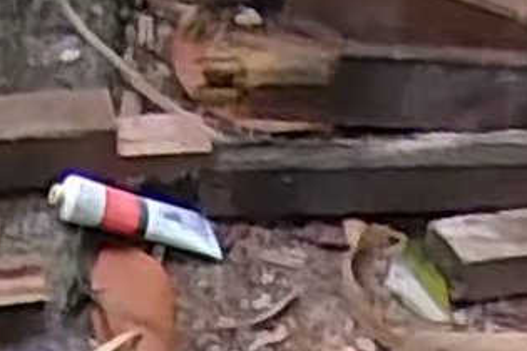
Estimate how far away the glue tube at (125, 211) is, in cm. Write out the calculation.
Endpoints: (47, 195), (218, 239)
Physical size ≈ 13.4 cm
Size in the image = sqrt((218 - 47)^2 + (239 - 195)^2) = 177 px
Focal length ≈ 1270 px
Depth = focal length * physical size / size in the image = 1270 * 13.4 / 177 = 96.1 cm
